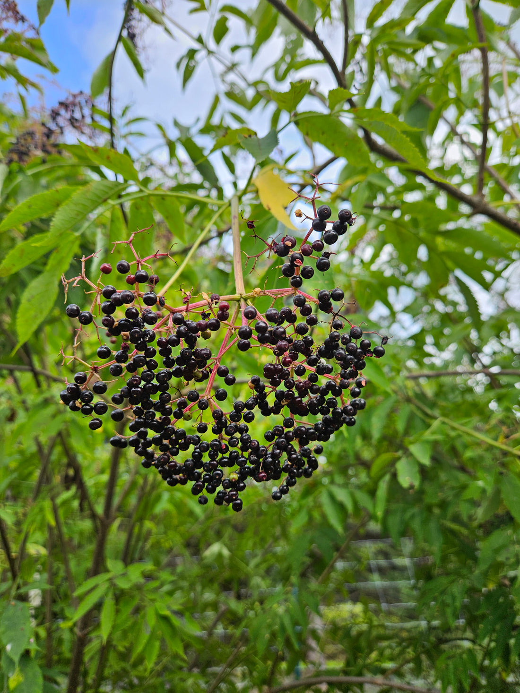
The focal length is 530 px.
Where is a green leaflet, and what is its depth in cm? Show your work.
Position in the image: (334, 136)
Edges: (297, 115), (371, 163)
Apparent span = √((371 − 297)² + (163 − 115)²) = 88 px
True span ≈ 4.9 cm
Distance from the camera = focal length × true span / apparent span = 530 × 4.9 / 88 = 29.5 cm
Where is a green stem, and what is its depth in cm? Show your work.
Position in the image: (193, 249)
Edges: (160, 295), (226, 202)
Apparent span = √((226 − 160)² + (295 − 202)²) = 114 px
True span ≈ 5.4 cm
Distance from the camera = focal length × true span / apparent span = 530 × 5.4 / 114 = 25.1 cm
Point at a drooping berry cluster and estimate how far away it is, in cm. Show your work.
Position in the image: (202, 377)
Edges: (77, 374), (365, 380)
Apparent span = √((365 − 77)² + (380 − 374)²) = 288 px
True span ≈ 13.3 cm
Distance from the camera = focal length × true span / apparent span = 530 × 13.3 / 288 = 24.5 cm
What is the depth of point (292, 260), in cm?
23.0
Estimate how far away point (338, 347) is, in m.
0.243
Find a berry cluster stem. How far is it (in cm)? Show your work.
Position in the image: (236, 247)
Edges: (233, 194), (240, 301)
Apparent span = √((240 − 233)² + (301 − 194)²) = 107 px
True span ≈ 4.9 cm
Distance from the camera = focal length × true span / apparent span = 530 × 4.9 / 107 = 24.3 cm
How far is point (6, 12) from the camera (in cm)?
39.5
